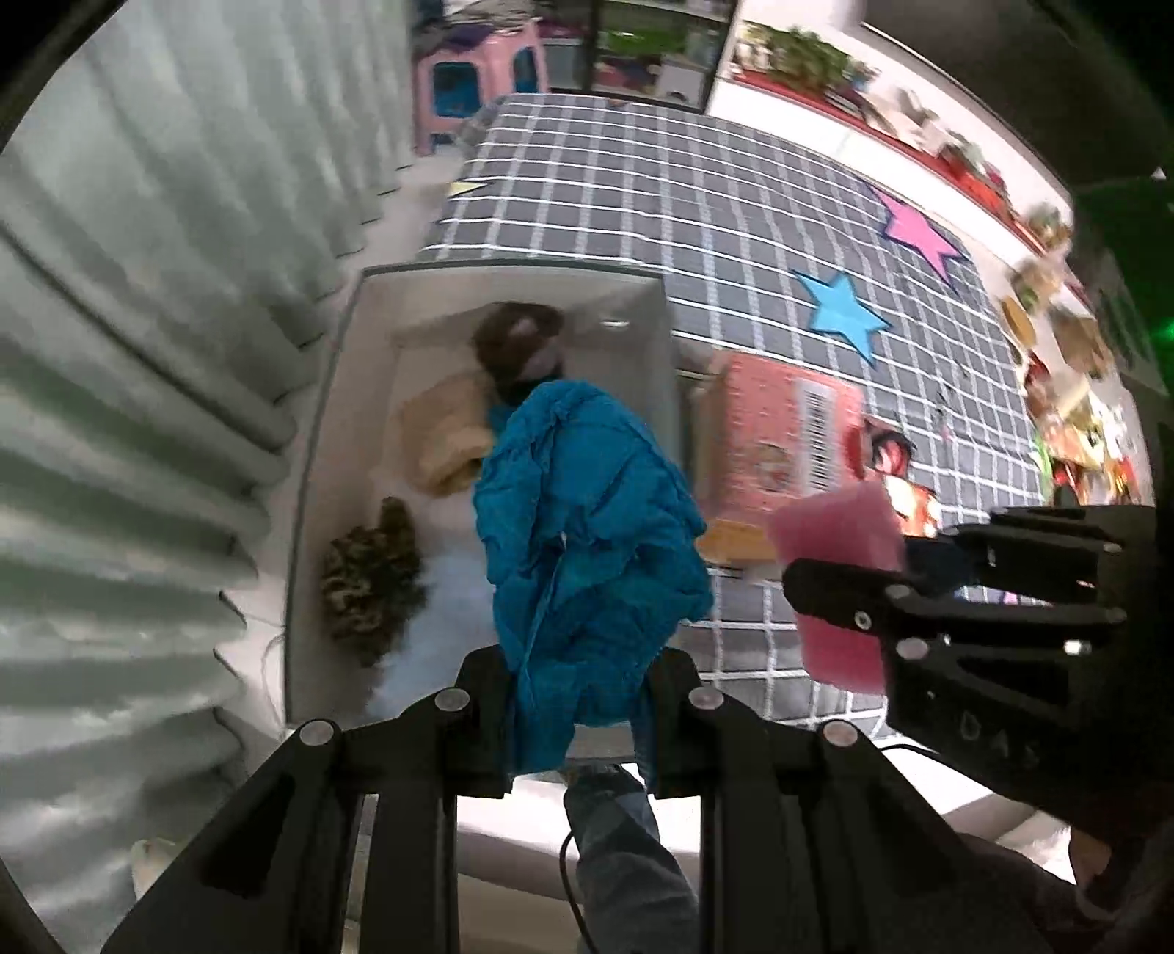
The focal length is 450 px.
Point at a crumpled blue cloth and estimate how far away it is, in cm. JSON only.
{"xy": [588, 544], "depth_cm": 8.2}
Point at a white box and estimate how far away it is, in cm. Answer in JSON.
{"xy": [661, 323], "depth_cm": 26.6}
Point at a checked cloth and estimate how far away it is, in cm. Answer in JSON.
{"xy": [734, 243], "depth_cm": 39.3}
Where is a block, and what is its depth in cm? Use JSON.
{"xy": [844, 528], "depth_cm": 12.0}
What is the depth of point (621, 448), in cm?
8.5
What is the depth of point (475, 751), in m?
0.068
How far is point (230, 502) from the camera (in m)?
0.692
